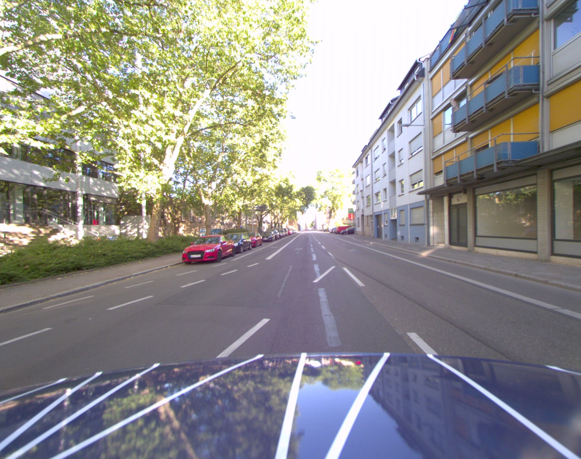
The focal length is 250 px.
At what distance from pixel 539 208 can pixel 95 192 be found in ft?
112

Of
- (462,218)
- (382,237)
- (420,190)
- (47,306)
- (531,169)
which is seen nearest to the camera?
(47,306)

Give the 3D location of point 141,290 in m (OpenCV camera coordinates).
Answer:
(-4.58, 1.87, 7.86)

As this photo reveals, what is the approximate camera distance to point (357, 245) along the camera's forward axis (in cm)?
2223

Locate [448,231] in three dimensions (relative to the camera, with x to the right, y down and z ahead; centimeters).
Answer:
(980, 12, 1454)

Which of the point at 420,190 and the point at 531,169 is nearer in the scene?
the point at 531,169

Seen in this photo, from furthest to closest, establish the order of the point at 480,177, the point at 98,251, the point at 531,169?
the point at 98,251
the point at 480,177
the point at 531,169

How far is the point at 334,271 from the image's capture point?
30.4 feet

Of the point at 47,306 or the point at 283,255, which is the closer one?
the point at 47,306

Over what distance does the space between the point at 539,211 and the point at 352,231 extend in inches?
1770

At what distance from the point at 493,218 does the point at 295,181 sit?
40.6 meters

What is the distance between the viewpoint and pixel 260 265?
11.5m

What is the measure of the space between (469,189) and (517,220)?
2.86 m

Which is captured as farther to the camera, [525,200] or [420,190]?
[420,190]

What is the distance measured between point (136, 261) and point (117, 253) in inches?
36.4

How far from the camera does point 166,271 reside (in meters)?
11.5

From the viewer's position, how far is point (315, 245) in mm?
22329

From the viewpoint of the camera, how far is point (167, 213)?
43.5 meters

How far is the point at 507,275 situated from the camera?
24.8ft

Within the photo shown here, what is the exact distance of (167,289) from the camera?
25.0 ft

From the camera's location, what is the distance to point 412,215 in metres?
20.0

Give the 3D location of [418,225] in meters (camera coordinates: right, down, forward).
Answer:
(10.23, -0.36, 18.88)

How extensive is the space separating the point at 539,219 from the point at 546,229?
41 cm
